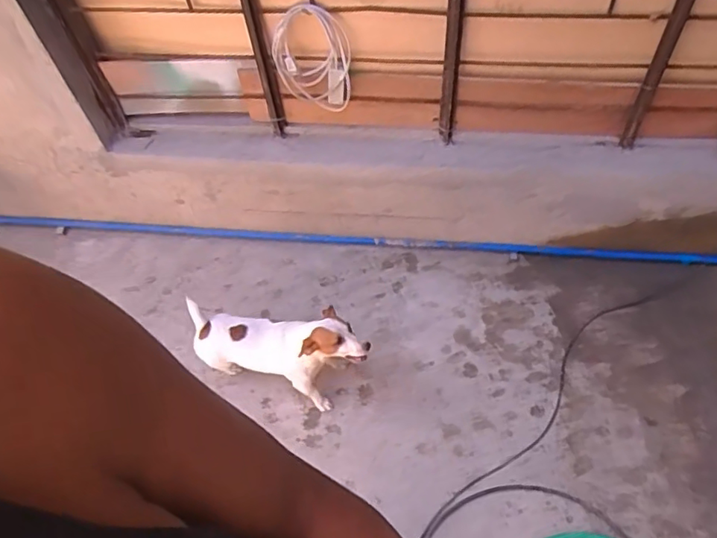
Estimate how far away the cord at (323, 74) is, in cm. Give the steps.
Endpoints: (312, 2), (312, 103)
Physical size ≈ 28.2 cm
Size in the image = 103 − 2 = 101 px
Focal length ≈ 550 px
Distance from the camera = focal length × physical size / size in the image = 550 × 28.2 / 101 = 153.6 cm
